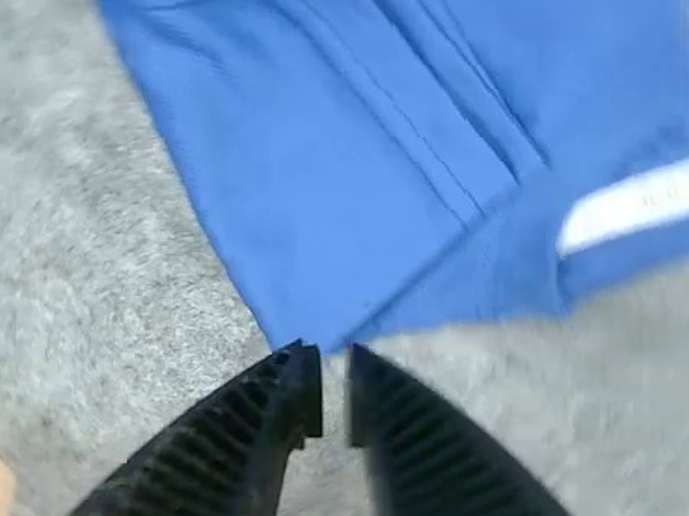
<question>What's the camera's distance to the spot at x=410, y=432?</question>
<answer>I'd estimate 0.108 meters.</answer>
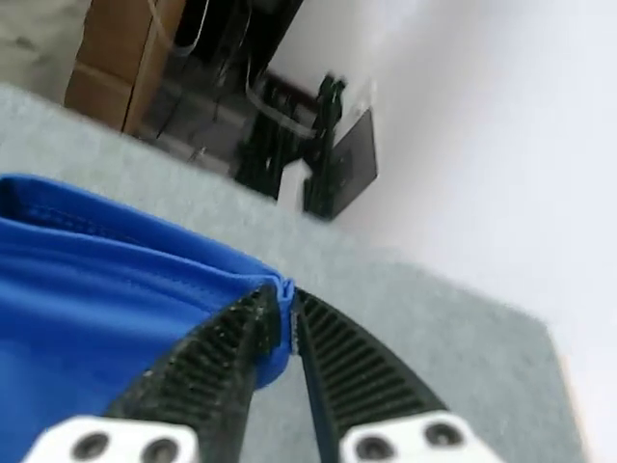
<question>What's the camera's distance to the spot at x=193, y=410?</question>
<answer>I'd estimate 0.084 meters.</answer>
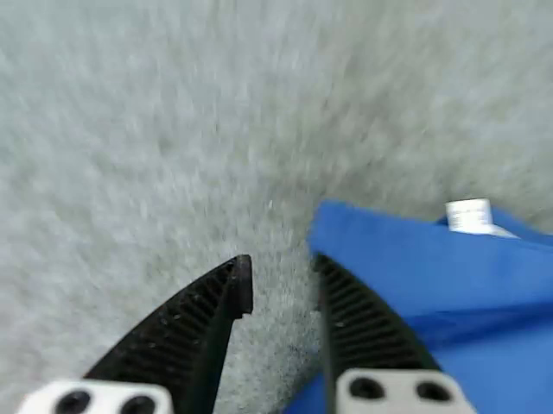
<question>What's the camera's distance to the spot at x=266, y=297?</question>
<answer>I'd estimate 0.218 meters.</answer>
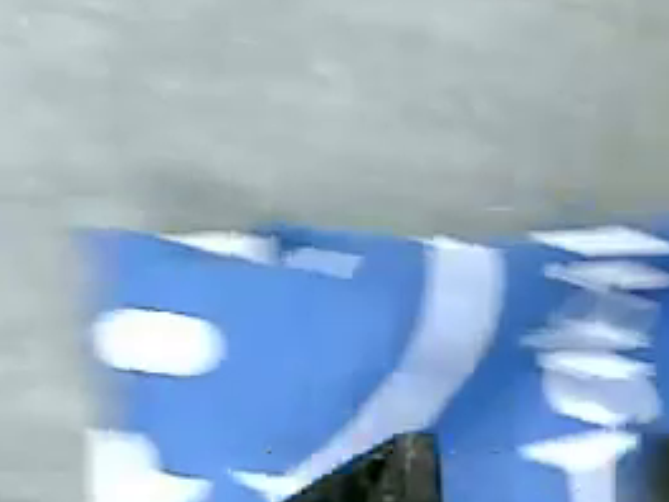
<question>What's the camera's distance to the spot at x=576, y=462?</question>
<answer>I'd estimate 0.212 meters.</answer>
